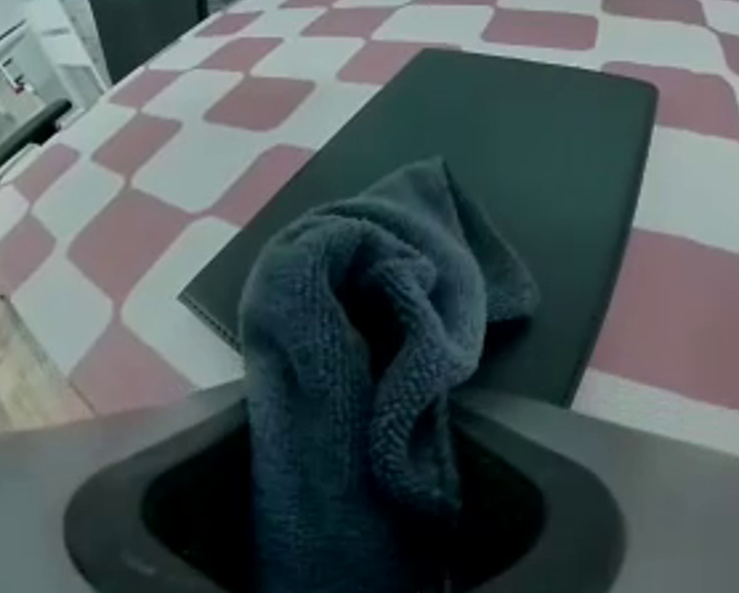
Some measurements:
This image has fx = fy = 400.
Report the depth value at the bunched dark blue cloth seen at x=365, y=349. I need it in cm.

9.1 centimetres

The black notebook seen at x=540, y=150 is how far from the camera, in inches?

6.6 inches

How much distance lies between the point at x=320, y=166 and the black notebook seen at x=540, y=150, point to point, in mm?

108 millimetres

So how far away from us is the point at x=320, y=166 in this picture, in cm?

19.4 centimetres

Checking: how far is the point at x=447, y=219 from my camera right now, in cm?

12.1 centimetres

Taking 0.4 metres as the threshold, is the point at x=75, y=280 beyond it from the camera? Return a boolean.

false

